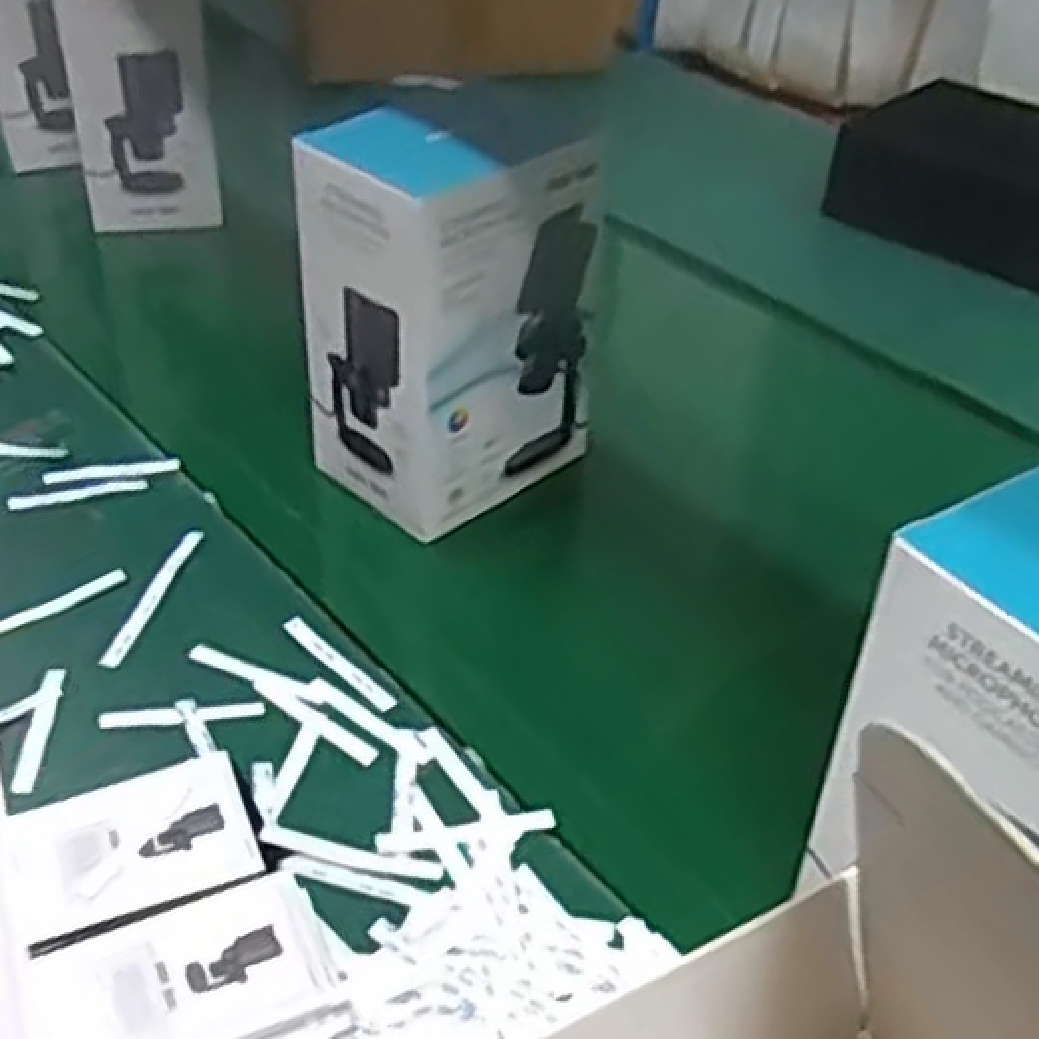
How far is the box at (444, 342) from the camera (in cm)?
81.3
